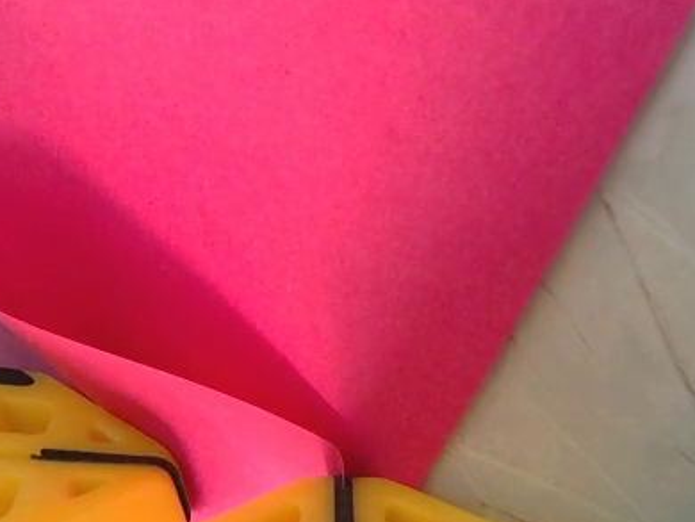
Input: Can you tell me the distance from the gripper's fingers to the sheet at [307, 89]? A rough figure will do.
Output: about 0.06 m
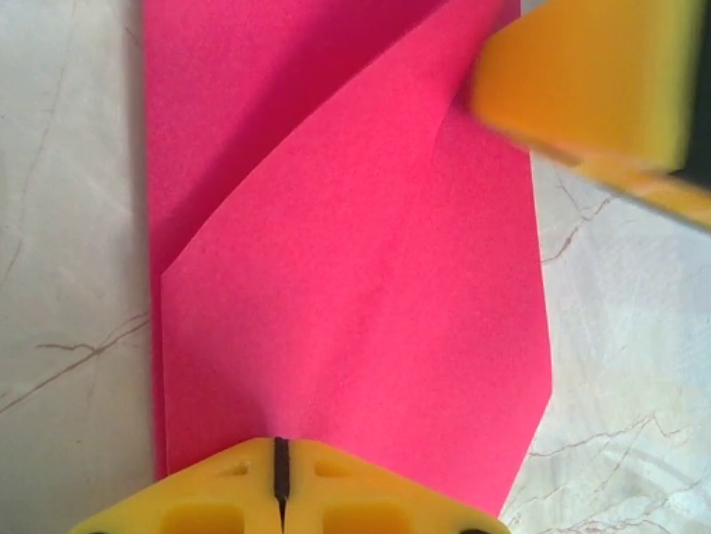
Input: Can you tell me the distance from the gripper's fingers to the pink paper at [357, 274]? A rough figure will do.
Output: about 0.04 m
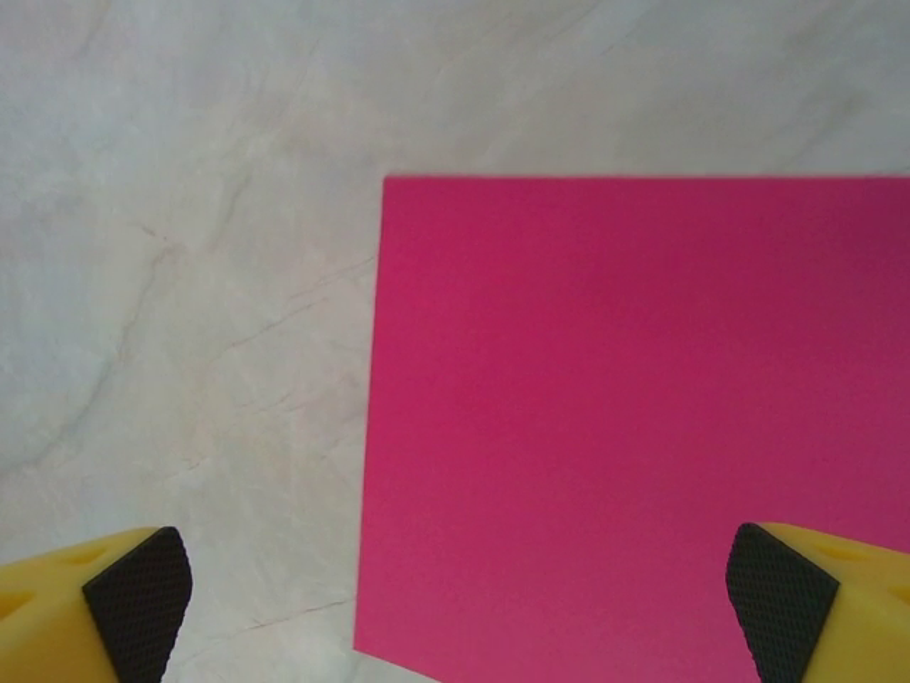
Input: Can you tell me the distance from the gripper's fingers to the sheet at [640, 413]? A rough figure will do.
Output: about 0.10 m
